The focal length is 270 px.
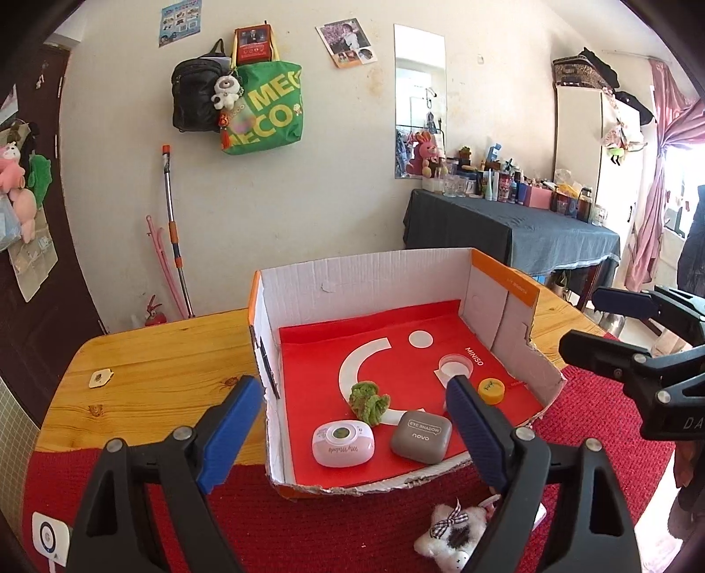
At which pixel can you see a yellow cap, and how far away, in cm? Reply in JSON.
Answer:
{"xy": [491, 390], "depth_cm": 24.3}

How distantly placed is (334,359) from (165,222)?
1157 millimetres

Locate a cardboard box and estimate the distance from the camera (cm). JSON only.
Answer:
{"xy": [366, 287], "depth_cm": 33.5}

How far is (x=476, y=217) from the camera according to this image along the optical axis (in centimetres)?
85.1

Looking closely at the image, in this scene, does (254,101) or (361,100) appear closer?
(254,101)

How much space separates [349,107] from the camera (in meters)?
0.969

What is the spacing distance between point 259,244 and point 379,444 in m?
1.159

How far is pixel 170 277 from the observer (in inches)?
42.70

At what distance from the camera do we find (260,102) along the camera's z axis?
2.426 ft

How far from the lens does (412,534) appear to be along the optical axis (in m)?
0.148

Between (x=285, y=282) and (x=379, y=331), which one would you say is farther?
(x=379, y=331)

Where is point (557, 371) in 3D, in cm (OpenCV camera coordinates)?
(20.6, 6.6, 20.9)

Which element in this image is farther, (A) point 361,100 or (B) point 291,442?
(A) point 361,100

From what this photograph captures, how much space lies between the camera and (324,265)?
310mm

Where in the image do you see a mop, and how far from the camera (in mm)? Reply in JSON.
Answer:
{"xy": [172, 229], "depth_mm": 944}

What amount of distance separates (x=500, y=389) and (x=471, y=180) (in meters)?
1.228

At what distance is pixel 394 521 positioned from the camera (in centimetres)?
15.9

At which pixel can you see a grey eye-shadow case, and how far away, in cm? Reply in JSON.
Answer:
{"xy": [422, 437], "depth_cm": 20.3}

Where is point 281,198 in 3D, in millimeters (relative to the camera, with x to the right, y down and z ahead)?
(-321, -484, 1116)

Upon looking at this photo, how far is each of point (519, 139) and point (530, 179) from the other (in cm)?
26.9

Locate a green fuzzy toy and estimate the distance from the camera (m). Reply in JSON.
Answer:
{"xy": [368, 401], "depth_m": 0.232}

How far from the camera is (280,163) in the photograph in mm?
1028

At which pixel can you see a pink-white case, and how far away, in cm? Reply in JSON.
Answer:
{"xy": [343, 443], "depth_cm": 19.3}
